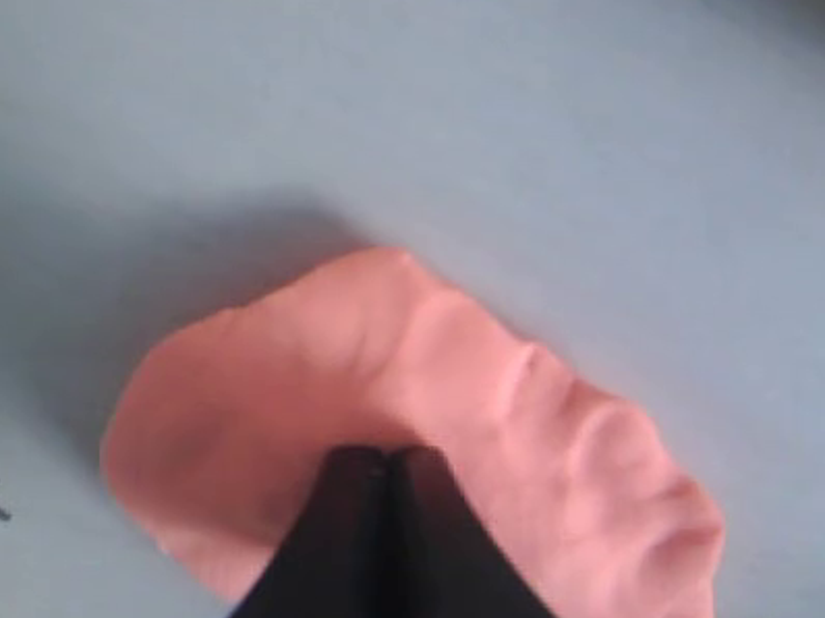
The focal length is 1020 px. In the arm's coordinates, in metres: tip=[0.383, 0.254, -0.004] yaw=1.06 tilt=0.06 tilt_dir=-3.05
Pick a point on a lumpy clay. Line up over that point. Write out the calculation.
Lumpy clay: pixel (550, 446)
Going straight down, the gripper lands at: (393, 439)
Gap right in the image ≈ 0.020 m
Gap up in the image ≈ 0.004 m
Image right, in the arm's axes = (cos(yaw), sin(yaw)) = (cos(1.06), sin(1.06)) = (0.489, 0.872)
Image up, in the arm's axes = (-sin(yaw), cos(yaw)) = (-0.872, 0.489)
Move = gap right · image right + gap up · image up = 0.020 · (0.489, 0.872) + 0.004 · (-0.872, 0.489) = (0.006, 0.019) m
New position = tip + move = (0.383, 0.254) + (0.006, 0.019) = (0.389, 0.273) m
Length of the move = √(0.006² + 0.019²) = 0.01992 m
Lined up before the move (within 0.02 m)? 0.01992 < 0.02, so yes
